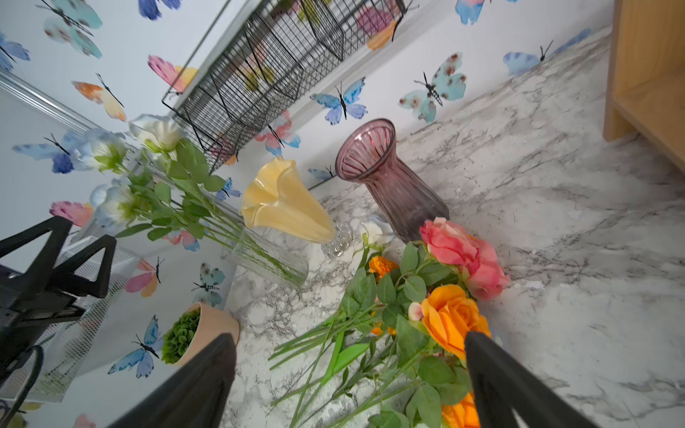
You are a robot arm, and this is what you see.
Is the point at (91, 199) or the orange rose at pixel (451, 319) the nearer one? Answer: The orange rose at pixel (451, 319).
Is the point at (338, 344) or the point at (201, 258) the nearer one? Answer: The point at (338, 344).
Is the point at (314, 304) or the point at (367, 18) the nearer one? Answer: The point at (367, 18).
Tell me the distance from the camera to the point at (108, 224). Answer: 41.8 cm.
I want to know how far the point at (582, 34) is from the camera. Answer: 44.2 cm.
